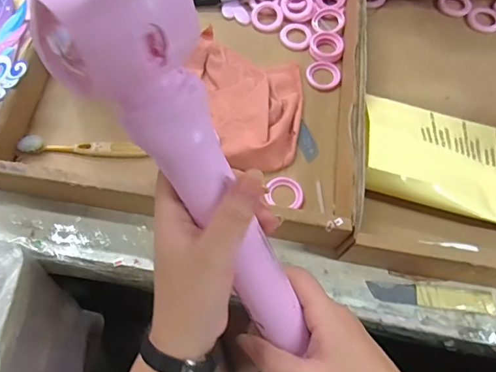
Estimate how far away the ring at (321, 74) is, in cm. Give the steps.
Edges: (305, 75), (341, 75)
Real size ~ 4.1 cm
Apparent size = 341 - 305 = 36 px
Focal length ~ 450 px
Depth = focal length * real size / apparent size = 450 * 4.1 / 36 = 51.2 cm
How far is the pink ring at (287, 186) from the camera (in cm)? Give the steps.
Edges: (265, 194), (304, 194)
Real size ~ 3.8 cm
Apparent size = 304 - 265 = 39 px
Depth = focal length * real size / apparent size = 450 * 3.8 / 39 = 43.8 cm
